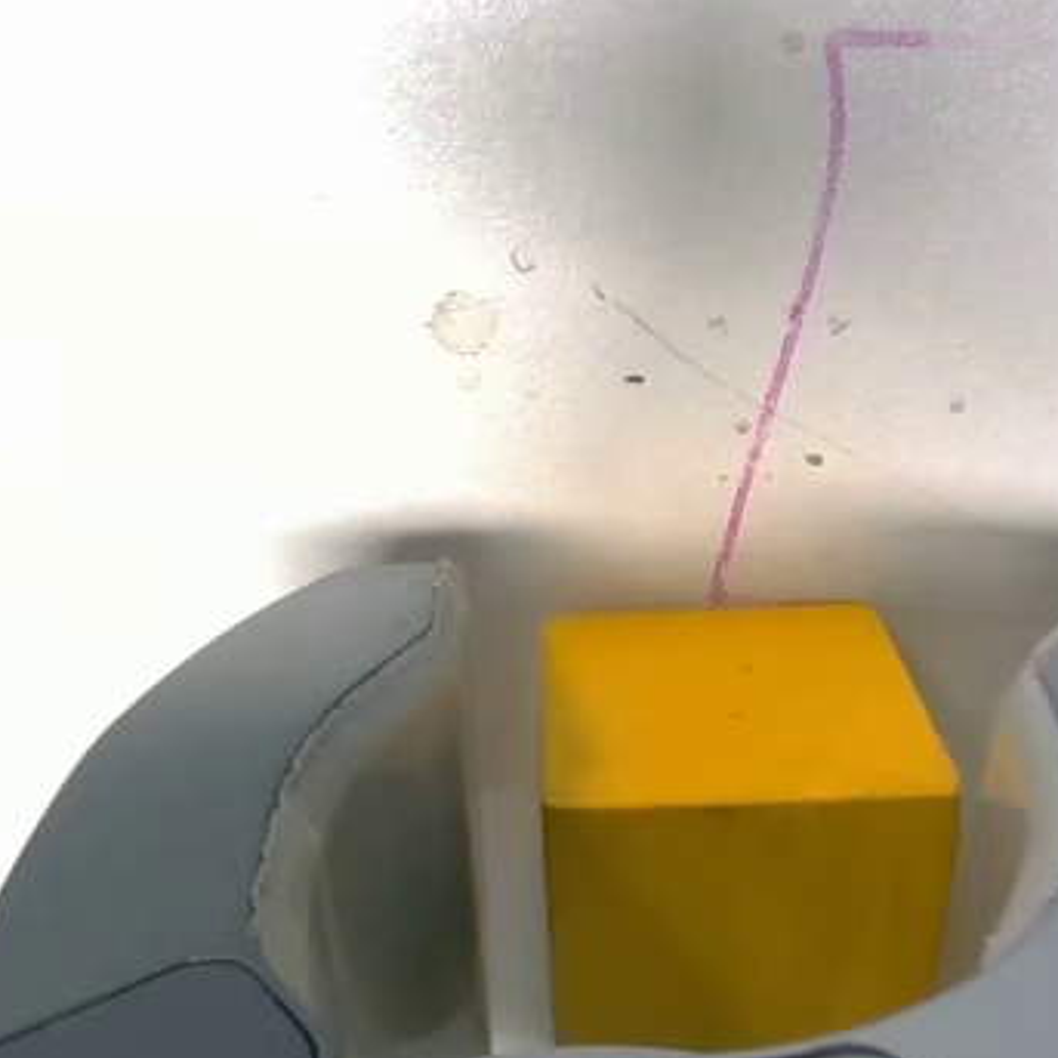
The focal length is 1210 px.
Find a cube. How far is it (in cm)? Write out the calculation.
Position in the image: (741, 822)
Edges: (543, 832), (959, 821)
Span in the image = √((959 − 543)² + (832 − 821)²) = 416 px
Actual span ≈ 4.0 cm
Distance = focal length × actual span ÷ span in the image = 1210 × 4.0 ÷ 416 = 11.6 cm
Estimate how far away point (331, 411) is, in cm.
13.9
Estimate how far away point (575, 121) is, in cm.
12.2
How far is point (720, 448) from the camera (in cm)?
13.9
